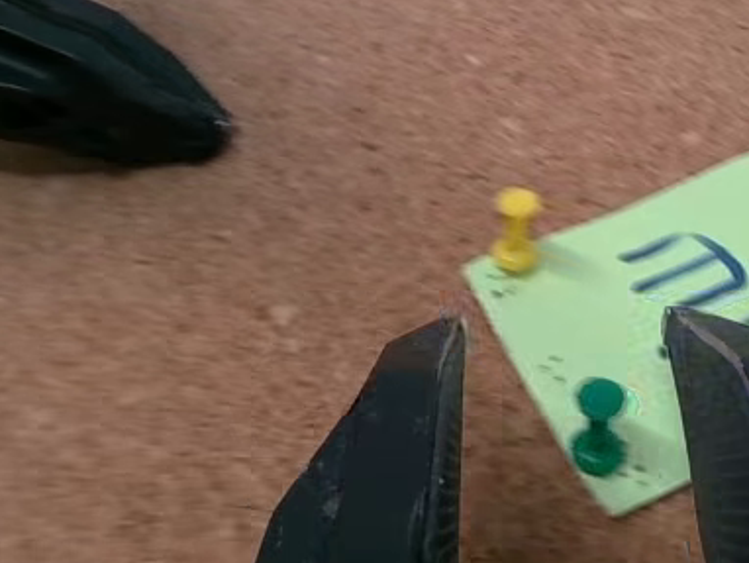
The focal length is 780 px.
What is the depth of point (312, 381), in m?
0.12
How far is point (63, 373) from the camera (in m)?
0.13
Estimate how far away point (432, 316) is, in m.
0.13
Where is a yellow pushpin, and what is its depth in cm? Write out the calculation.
Position in the image: (512, 254)
Endpoints: (513, 273), (517, 189)
Size in pixels = √((517 − 513)² + (273 − 189)²) = 84 px
Real size ≈ 1.5 cm
Depth = focal length × real size ÷ size in pixels = 780 × 1.5 ÷ 84 = 13.9 cm
